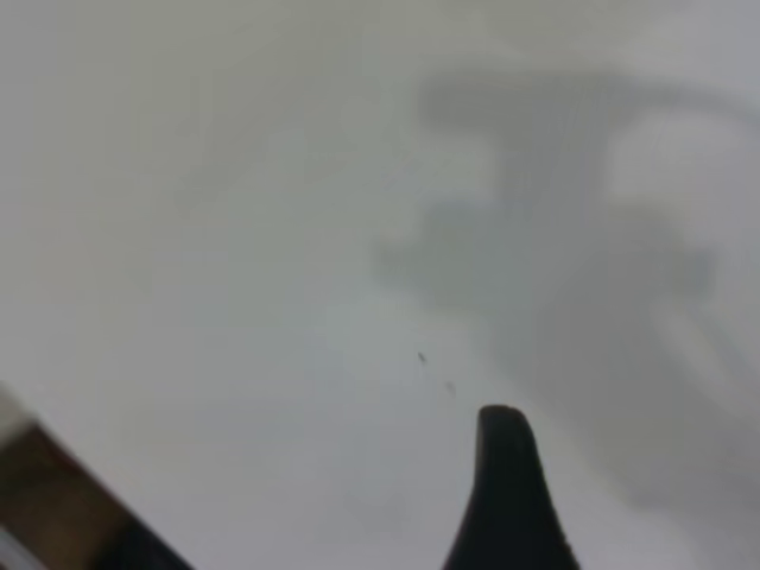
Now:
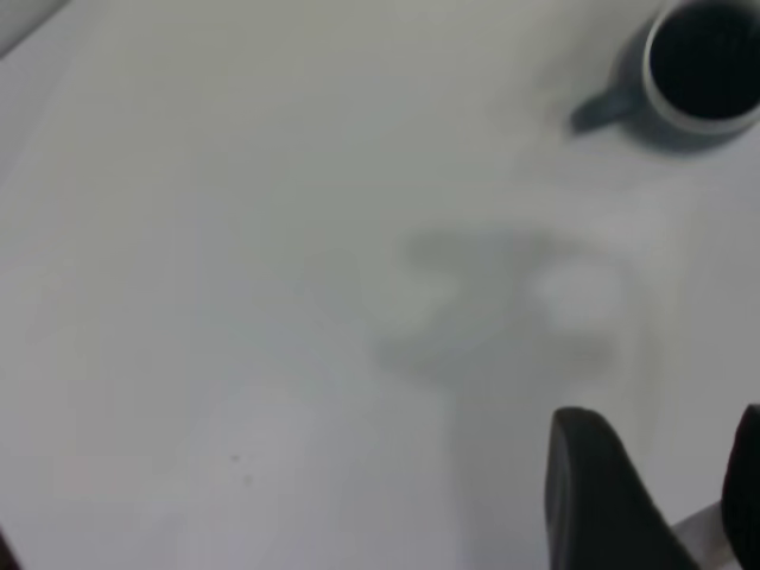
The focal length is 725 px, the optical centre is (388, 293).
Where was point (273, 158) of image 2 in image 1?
out of view
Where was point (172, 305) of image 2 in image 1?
[270, 162]
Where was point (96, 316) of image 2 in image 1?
[167, 205]
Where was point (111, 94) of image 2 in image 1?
out of view
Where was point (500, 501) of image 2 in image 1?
out of view
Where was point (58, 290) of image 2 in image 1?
[104, 180]
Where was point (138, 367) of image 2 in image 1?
[246, 265]
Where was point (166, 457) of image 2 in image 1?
[319, 379]
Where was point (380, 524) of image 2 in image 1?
[658, 412]
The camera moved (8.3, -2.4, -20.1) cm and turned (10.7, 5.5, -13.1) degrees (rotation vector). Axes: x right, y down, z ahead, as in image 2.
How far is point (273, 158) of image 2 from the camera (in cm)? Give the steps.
Match in image 1: out of view, so can't triangulate
Estimated depth ~ 55.6 cm
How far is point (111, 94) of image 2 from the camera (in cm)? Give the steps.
Match in image 1: out of view, so can't triangulate
Estimated depth ~ 57.4 cm
